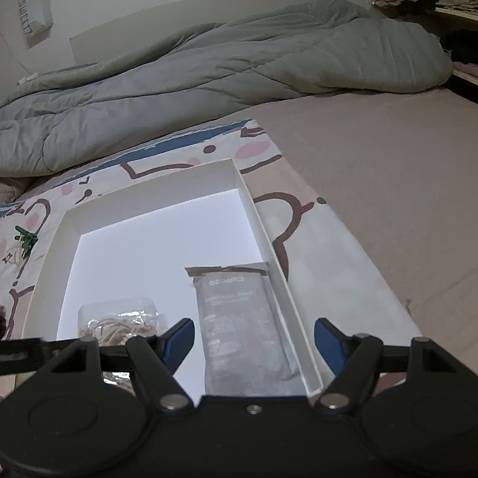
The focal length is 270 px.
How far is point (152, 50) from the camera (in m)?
0.713
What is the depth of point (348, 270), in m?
0.248
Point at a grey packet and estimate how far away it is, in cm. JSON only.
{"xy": [247, 350], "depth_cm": 20.6}
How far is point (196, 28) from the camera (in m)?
0.741
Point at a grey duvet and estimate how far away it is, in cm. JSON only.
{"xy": [67, 118], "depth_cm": 56.5}
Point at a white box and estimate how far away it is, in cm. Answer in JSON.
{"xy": [131, 241], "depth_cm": 34.1}
